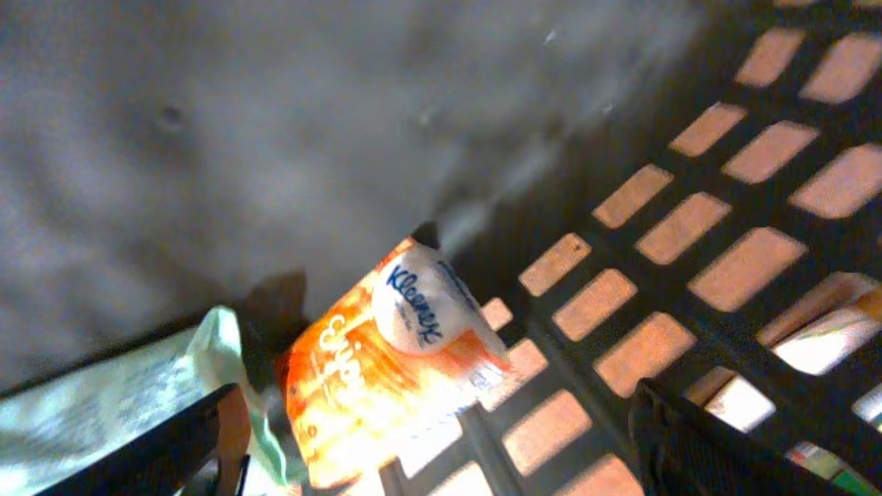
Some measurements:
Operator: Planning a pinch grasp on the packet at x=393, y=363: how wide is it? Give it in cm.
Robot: 5.3
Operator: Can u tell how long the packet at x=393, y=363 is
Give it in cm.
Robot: 7.5
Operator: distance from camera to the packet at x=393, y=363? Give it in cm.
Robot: 14.2
